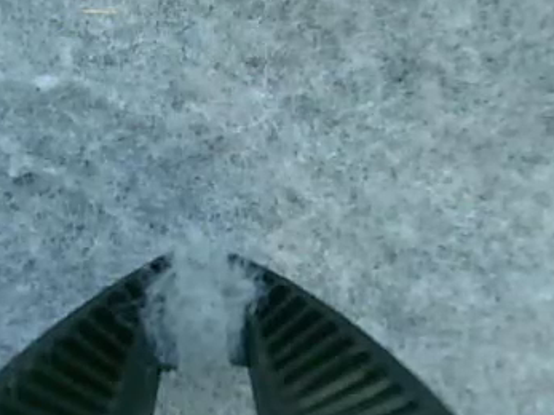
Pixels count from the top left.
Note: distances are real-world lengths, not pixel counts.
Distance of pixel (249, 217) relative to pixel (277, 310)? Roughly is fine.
roughly 2 centimeters
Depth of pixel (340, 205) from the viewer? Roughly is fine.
Its depth is about 13 centimeters.
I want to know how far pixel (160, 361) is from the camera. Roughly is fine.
The camera is 12 centimeters from pixel (160, 361).
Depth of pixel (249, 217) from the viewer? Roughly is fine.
The depth is 13 centimeters.
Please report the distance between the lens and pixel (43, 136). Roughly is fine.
Approximately 13 centimeters.
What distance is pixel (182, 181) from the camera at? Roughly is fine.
It's 13 centimeters away.
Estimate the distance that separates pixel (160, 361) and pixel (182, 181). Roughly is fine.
Looks like 3 centimeters.
